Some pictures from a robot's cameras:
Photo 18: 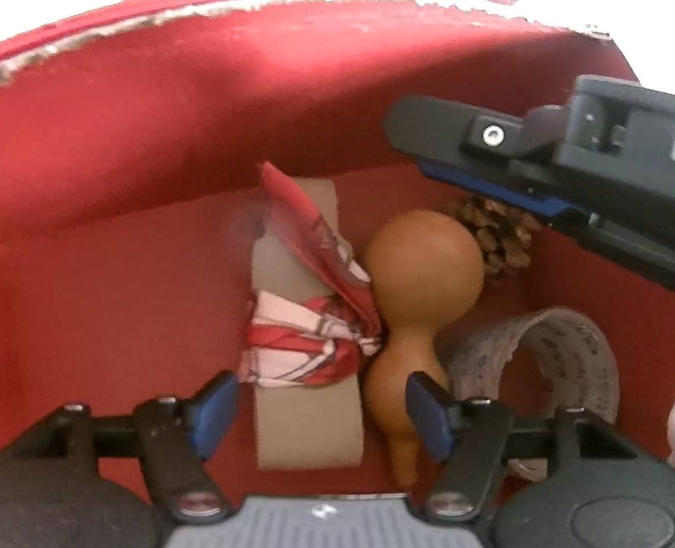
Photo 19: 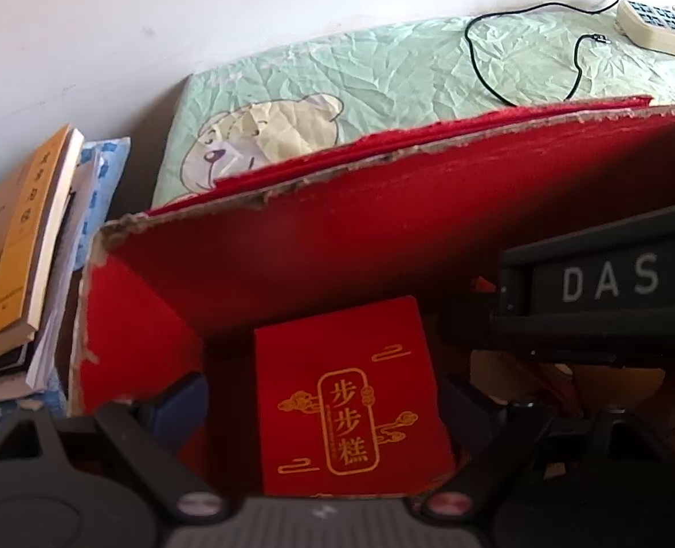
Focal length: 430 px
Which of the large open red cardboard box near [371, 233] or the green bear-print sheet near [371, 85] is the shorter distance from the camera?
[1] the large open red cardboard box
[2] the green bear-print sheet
[1]
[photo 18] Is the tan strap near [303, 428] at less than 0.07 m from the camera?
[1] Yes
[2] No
[2]
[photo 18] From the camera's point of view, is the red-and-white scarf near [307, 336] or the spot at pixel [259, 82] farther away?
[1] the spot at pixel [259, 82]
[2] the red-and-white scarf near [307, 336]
[2]
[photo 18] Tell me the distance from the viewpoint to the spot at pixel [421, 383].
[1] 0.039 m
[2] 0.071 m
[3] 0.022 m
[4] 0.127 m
[4]
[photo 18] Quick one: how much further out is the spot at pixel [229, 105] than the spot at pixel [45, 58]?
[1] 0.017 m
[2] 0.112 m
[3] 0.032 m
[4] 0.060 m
[4]
